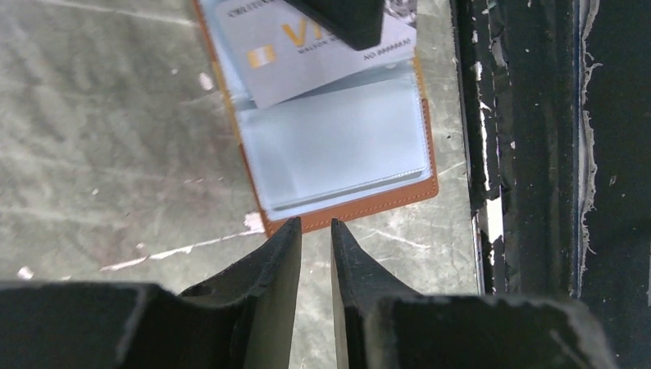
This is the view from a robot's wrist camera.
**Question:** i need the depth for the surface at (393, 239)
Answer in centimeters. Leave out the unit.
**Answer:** 22

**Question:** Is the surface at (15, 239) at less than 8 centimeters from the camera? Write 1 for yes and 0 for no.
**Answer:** 0

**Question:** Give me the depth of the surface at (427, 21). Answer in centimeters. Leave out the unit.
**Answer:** 19

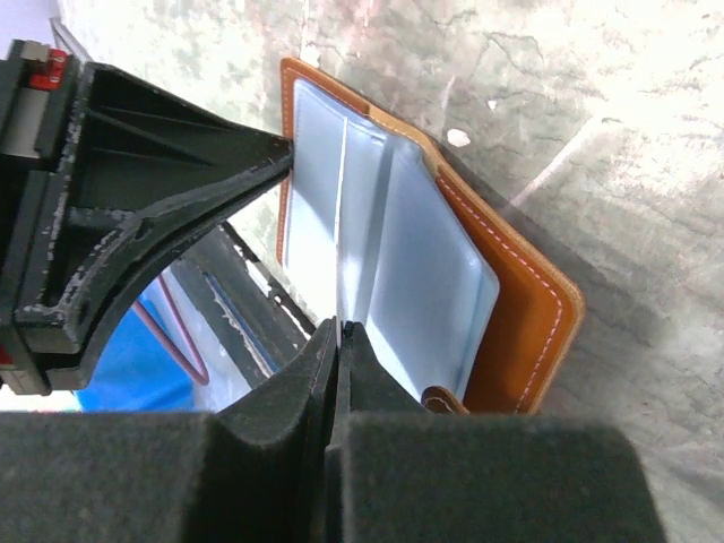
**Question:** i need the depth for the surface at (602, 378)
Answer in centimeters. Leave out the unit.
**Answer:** 13

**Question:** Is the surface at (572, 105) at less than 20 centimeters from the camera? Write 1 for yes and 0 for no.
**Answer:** 1

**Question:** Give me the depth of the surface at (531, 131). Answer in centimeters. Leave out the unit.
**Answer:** 12

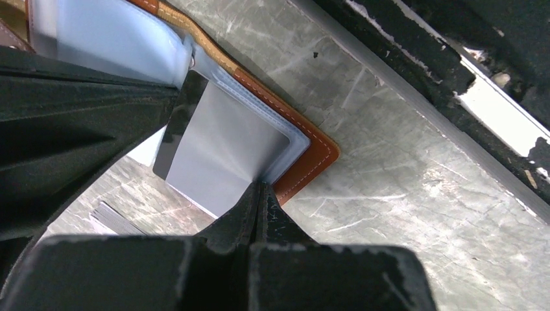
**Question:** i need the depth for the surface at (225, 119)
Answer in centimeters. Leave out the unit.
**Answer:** 13

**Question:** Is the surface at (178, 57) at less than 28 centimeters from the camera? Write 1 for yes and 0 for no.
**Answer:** 1

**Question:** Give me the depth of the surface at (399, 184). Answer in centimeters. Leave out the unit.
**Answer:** 12

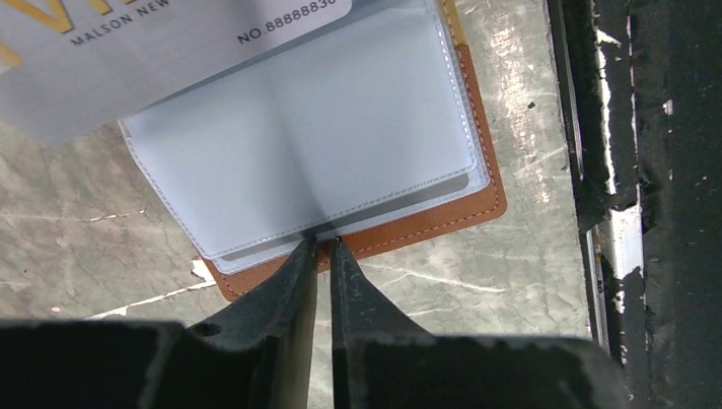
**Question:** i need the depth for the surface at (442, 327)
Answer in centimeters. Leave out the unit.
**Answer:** 17

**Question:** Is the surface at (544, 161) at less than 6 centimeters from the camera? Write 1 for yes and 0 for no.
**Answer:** 0

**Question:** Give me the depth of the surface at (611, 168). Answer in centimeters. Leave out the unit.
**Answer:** 15

